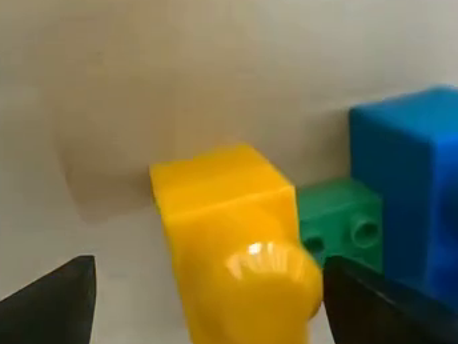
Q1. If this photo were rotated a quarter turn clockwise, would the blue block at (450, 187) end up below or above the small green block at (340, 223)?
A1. Below

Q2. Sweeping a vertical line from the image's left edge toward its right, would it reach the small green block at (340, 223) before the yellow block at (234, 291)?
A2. No

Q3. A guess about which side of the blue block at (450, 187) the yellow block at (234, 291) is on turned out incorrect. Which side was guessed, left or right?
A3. Right

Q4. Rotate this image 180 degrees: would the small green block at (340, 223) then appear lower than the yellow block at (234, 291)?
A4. Yes

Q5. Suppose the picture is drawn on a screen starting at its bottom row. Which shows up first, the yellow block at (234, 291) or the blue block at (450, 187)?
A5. The yellow block

